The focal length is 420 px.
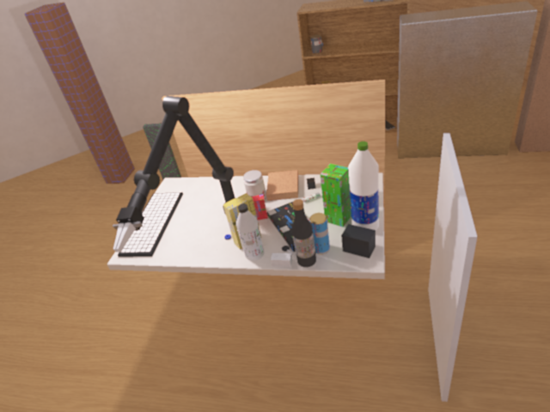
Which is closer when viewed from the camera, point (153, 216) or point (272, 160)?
point (153, 216)

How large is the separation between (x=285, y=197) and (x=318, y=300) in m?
0.693

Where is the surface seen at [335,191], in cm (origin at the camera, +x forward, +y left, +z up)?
(133.9, -19.2, 4.5)

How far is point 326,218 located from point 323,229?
0.114 feet

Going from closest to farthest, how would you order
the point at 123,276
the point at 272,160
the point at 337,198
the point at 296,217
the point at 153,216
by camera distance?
the point at 296,217, the point at 337,198, the point at 153,216, the point at 272,160, the point at 123,276

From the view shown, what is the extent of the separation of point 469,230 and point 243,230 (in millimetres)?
629

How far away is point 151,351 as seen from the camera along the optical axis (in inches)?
77.27

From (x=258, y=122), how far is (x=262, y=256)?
2.323 feet

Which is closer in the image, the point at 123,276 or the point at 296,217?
the point at 296,217

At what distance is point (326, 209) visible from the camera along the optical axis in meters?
1.409

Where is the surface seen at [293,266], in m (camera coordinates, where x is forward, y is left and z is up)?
(1.310, -0.057, -0.188)

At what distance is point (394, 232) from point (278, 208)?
3.481 feet

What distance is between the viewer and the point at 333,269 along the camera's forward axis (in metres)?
1.272

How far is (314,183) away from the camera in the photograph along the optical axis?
1.599 meters

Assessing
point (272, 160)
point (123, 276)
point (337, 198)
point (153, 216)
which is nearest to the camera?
point (337, 198)

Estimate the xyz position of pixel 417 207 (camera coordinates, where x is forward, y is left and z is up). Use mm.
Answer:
(2475, -833, -8)

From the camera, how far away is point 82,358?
6.539 ft

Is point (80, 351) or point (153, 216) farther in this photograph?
point (80, 351)

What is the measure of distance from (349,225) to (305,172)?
0.685 m

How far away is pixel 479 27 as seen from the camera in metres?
2.311

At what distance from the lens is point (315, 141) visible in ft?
6.048

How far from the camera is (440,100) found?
2602 millimetres

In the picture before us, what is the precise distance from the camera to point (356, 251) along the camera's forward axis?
4.246 feet
